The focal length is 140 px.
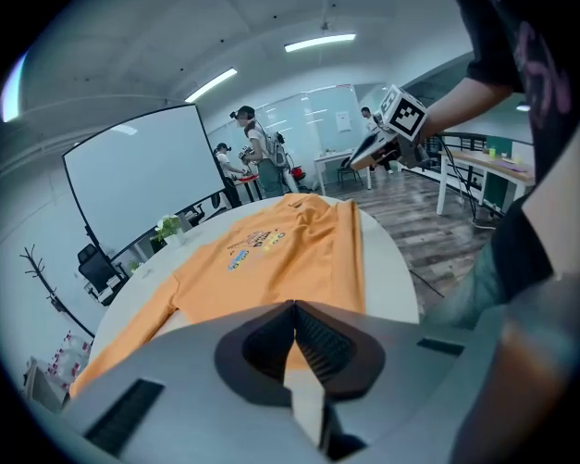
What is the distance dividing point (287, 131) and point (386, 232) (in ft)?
12.153

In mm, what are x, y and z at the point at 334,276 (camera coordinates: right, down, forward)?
(61, 62, 182)

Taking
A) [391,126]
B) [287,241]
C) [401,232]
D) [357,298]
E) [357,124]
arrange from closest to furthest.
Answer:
[357,298] → [391,126] → [287,241] → [401,232] → [357,124]

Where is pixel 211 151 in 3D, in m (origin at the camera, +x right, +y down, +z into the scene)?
(-0.735, -0.753, 1.096)

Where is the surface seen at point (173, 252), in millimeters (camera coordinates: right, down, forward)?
(-508, 88, 501)

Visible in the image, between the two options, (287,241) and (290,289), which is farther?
(287,241)

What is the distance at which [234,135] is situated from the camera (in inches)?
124.72

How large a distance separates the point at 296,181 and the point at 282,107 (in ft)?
6.183

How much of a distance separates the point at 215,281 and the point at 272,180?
1.490 meters

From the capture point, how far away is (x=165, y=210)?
35.16 inches

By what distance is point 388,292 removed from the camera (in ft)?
0.476

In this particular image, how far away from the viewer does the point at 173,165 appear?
87.7cm

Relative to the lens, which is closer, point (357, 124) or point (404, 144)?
point (404, 144)

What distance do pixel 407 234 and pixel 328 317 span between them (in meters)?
1.573

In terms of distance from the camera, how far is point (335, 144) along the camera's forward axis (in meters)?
2.983

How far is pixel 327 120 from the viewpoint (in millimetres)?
2733

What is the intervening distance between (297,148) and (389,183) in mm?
2281

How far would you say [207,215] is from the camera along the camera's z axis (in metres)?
3.751

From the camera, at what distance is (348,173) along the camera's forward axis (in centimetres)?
319.9

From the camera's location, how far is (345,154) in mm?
2159

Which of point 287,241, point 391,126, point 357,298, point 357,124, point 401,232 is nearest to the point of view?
point 357,298

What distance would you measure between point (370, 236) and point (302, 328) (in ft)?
0.721

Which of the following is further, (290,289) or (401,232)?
(401,232)
